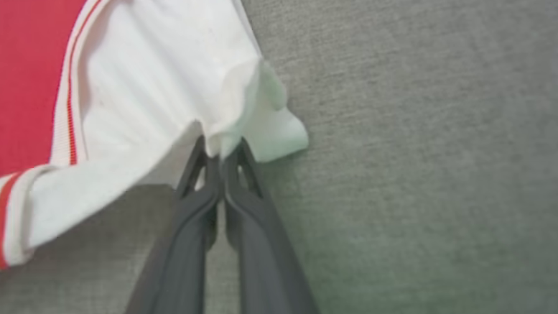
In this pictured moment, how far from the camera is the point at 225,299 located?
0.105 meters

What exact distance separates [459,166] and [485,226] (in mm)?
18

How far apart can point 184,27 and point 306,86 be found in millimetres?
57

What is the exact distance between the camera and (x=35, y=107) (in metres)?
0.143

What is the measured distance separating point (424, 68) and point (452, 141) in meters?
0.027

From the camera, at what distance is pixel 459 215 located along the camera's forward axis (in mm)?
107

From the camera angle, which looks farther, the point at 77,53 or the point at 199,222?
the point at 77,53

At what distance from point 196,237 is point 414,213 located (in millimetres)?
66

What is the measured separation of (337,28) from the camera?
0.440 ft

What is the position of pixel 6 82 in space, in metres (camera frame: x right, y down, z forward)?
(-0.136, -0.037, 0.152)

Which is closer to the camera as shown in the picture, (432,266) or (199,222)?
(199,222)

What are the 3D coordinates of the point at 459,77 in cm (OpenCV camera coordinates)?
(5.8, -2.6, 12.2)

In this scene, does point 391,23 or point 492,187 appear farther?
point 391,23

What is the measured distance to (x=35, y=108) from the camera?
0.468 ft

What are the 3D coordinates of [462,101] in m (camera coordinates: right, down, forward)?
(0.057, -0.018, 0.119)

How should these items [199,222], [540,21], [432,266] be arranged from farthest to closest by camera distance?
[540,21] > [432,266] > [199,222]

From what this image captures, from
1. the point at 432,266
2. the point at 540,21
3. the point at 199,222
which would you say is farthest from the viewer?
the point at 540,21

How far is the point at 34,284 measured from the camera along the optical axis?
0.372 ft

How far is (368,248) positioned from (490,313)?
31 millimetres

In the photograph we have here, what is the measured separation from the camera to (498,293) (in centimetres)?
10.0

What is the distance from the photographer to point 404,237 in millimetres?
107

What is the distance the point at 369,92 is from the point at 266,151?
40mm

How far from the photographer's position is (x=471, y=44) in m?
0.125
